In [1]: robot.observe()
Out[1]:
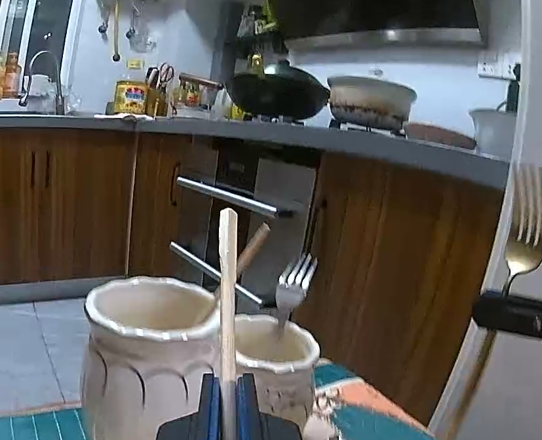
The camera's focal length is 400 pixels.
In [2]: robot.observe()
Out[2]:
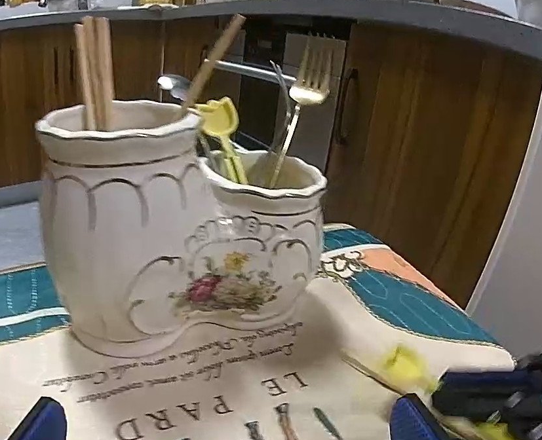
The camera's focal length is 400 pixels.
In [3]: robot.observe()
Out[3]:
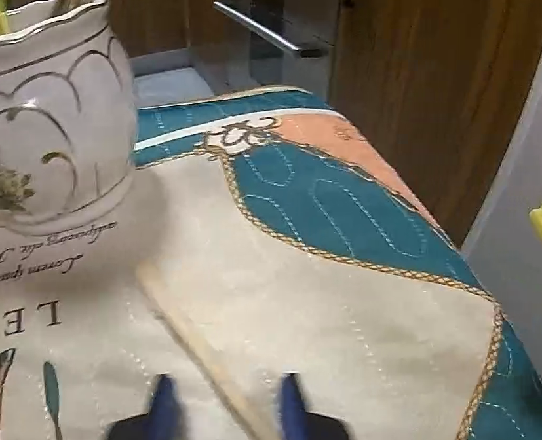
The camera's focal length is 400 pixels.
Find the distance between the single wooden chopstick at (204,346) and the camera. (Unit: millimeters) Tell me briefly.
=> Close to 132 mm.
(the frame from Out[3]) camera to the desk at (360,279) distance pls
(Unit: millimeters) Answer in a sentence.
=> It's about 160 mm away.
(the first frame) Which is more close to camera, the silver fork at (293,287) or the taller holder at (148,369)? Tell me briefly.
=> Closer: the taller holder
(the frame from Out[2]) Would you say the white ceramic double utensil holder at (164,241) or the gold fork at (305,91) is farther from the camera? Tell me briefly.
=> The gold fork, by depth.
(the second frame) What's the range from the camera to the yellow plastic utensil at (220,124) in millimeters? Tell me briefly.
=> About 255 mm.
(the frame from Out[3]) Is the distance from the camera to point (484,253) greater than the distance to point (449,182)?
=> No.
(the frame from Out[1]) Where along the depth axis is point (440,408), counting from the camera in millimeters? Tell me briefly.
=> 466 mm.
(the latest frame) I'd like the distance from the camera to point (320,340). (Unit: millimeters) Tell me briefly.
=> Maybe 138 mm.
